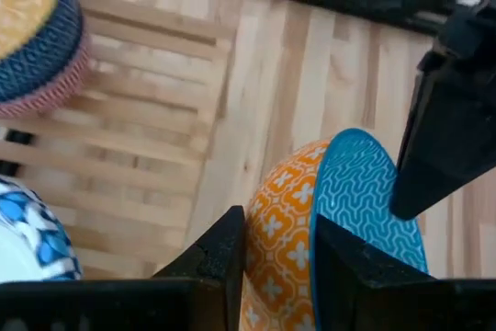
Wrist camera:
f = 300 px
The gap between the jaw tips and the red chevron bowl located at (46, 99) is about 7.7 inches.
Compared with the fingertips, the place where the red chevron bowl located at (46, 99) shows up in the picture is higher.
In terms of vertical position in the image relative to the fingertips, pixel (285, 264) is further down.
